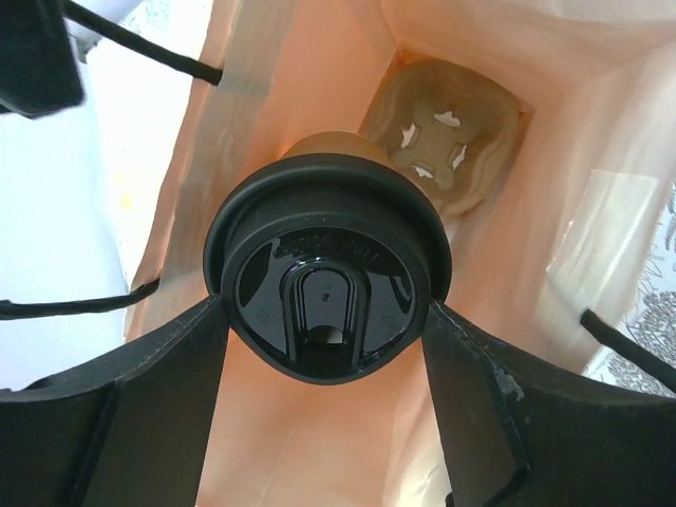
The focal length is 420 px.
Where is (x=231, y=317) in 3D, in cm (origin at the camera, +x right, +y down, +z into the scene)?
(-3.3, 2.0, 14.1)

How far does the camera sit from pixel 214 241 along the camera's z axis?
13.7cm

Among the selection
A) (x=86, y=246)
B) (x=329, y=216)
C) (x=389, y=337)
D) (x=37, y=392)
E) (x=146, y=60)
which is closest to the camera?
(x=37, y=392)

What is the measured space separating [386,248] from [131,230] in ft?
1.89

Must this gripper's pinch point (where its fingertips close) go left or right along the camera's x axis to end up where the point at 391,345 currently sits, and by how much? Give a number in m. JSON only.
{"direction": "right", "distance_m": 0.023}

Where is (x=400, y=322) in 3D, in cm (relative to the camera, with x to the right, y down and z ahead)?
(2.5, 2.3, 14.4)

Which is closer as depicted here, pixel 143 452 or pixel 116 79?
pixel 143 452

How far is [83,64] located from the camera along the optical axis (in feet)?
2.16

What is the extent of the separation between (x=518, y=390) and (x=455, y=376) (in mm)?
36

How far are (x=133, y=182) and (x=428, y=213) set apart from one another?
1.888 ft

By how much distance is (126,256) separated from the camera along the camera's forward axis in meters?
0.62

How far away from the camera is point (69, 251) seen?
1.973 feet

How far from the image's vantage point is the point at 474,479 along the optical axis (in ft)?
0.31

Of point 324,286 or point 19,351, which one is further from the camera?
point 19,351

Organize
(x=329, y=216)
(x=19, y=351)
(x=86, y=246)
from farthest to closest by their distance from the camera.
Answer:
(x=86, y=246), (x=19, y=351), (x=329, y=216)

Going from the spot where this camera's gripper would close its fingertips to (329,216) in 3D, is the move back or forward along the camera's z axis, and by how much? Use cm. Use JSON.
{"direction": "back", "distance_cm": 2.9}

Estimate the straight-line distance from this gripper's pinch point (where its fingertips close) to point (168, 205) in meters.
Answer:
0.08

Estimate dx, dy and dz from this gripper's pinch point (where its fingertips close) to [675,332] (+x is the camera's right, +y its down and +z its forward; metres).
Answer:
(0.243, 0.034, 0.137)

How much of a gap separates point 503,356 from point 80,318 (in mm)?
648

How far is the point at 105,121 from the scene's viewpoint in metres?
0.63

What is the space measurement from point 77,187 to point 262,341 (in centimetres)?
62.0

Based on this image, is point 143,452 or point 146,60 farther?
point 146,60

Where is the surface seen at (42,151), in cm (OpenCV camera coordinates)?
(-41.9, -15.4, 59.8)

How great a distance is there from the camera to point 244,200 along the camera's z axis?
0.13m

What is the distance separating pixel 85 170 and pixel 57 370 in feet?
0.99

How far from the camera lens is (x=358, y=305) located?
140mm

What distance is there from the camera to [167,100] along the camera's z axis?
0.55 metres
